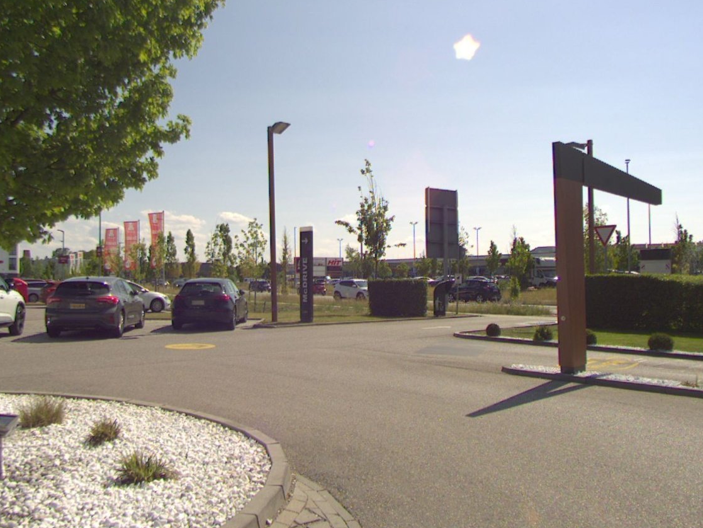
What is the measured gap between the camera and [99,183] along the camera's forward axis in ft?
10.8

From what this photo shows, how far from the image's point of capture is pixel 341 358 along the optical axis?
11.0m

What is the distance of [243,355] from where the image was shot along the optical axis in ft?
36.7

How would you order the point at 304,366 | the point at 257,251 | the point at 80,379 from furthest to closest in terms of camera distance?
1. the point at 257,251
2. the point at 304,366
3. the point at 80,379

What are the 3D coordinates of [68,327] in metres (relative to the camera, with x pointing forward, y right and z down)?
(14.15, -6.67, 1.45)

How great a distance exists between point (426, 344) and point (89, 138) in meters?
11.3

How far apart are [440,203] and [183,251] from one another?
1470 inches

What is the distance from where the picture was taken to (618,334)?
16113 millimetres

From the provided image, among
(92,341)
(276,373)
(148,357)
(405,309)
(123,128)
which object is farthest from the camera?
(405,309)

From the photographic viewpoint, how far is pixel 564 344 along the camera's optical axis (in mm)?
9505

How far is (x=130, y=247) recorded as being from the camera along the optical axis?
47.5 metres

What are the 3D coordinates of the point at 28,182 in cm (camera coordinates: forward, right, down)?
(340, -184, -45)

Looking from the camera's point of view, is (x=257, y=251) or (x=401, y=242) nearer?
(x=401, y=242)

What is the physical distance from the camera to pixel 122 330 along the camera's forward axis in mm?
16516

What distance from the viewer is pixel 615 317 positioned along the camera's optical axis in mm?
18727

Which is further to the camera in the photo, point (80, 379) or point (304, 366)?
point (304, 366)

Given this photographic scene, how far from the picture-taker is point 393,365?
1016 cm

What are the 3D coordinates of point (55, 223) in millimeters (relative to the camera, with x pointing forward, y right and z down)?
(3988, -1971, -256)

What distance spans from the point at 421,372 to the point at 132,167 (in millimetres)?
6735

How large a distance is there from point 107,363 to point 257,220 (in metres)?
22.5

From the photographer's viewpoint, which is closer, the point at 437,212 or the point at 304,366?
the point at 304,366

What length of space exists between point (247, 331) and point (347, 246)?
59.0 meters

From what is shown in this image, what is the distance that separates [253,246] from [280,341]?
61.2ft
